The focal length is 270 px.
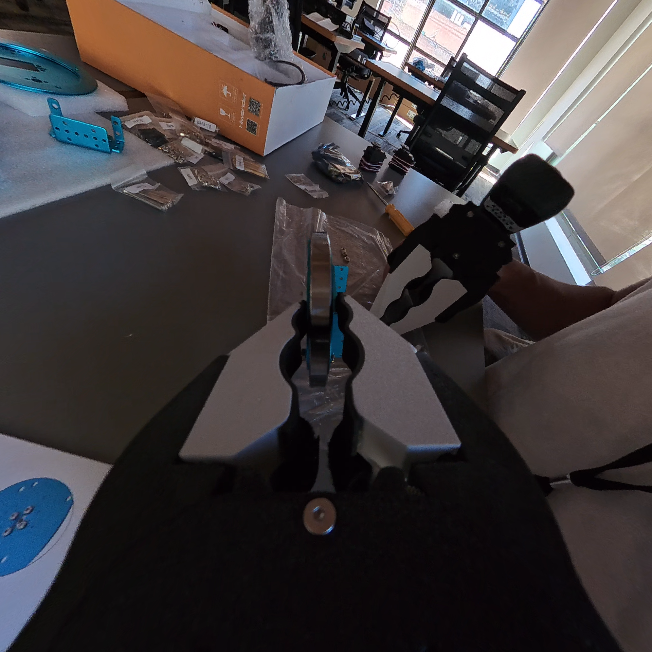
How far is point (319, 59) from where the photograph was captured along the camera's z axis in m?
3.244

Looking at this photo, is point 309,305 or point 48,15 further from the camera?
point 48,15

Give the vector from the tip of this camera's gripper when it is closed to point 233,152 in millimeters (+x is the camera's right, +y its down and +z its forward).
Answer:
(-130, -227, 229)

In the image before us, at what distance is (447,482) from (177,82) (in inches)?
21.29

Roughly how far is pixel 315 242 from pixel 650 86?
4498 mm

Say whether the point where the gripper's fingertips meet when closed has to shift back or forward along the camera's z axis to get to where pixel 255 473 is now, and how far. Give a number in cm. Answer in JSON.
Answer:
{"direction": "back", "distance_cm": 9.4}

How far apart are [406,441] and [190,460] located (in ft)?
0.167

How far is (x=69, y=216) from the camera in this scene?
0.229m

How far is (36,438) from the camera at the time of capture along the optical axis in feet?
0.467

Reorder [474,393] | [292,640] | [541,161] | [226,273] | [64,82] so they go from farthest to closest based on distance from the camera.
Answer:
[64,82]
[474,393]
[226,273]
[541,161]
[292,640]

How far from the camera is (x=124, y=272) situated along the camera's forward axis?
21.8cm

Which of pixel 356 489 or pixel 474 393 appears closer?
pixel 356 489

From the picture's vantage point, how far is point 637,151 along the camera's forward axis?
2.346m

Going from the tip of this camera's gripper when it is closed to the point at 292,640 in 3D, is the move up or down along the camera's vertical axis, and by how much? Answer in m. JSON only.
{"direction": "down", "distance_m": 0.057}

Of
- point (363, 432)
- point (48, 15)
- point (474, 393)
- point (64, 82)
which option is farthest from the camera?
point (48, 15)

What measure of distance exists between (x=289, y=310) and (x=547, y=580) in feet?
0.343

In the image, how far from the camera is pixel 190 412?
7.3 cm

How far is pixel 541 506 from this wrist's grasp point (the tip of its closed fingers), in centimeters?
11.8

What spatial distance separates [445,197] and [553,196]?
0.533 m

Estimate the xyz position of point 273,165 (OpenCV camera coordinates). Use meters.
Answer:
(-0.080, -0.246, 0.419)

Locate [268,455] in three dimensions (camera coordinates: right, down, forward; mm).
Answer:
(-14, 32, 68)

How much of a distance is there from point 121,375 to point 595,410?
1.149 feet

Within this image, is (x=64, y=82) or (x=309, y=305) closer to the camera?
(x=309, y=305)

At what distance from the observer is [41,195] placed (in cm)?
22.7

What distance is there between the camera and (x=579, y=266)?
2255 millimetres

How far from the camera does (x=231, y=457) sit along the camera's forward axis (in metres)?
0.063

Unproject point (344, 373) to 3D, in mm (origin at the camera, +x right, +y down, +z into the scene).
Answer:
(16, 41, 239)
